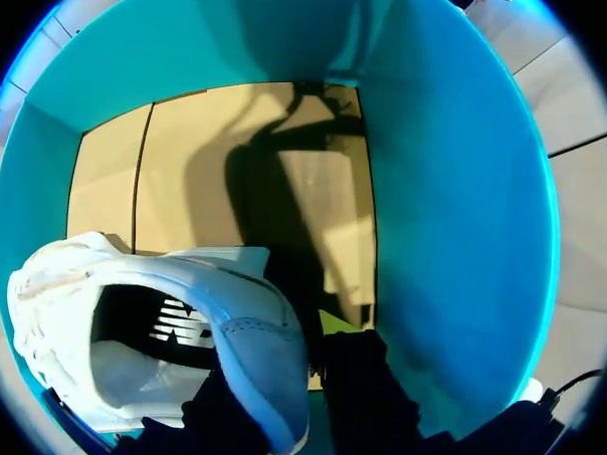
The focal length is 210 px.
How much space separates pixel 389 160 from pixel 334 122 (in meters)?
0.066

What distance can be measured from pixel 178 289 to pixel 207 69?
0.183 m

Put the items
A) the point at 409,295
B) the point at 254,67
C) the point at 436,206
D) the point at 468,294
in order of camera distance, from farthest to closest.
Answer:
the point at 254,67 → the point at 409,295 → the point at 436,206 → the point at 468,294

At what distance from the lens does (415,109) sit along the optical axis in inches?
3.66

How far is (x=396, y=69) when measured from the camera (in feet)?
0.325

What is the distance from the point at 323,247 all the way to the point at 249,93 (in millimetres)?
155

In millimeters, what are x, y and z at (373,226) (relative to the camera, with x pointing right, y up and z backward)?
(56, 1, -163)

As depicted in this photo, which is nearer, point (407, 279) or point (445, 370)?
point (445, 370)

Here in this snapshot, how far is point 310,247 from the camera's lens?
15.8cm

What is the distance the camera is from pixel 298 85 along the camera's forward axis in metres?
0.170

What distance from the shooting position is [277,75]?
16.0cm

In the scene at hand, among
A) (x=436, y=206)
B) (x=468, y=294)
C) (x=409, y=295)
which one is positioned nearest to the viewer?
(x=468, y=294)

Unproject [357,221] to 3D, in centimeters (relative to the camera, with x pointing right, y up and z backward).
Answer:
(4.2, 0.5, -16.2)

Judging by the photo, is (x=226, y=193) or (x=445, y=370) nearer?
(x=445, y=370)

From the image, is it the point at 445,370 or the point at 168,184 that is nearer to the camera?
the point at 445,370

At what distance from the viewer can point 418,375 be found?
3.47 inches

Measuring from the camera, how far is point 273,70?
153mm

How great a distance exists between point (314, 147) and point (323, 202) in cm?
4.7

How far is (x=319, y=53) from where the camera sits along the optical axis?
0.132 meters

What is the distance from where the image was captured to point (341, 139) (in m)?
0.167

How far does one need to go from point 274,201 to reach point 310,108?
0.297ft

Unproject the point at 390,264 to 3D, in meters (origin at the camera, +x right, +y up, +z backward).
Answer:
(0.061, -0.026, -0.139)

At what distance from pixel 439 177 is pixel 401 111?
0.054 m
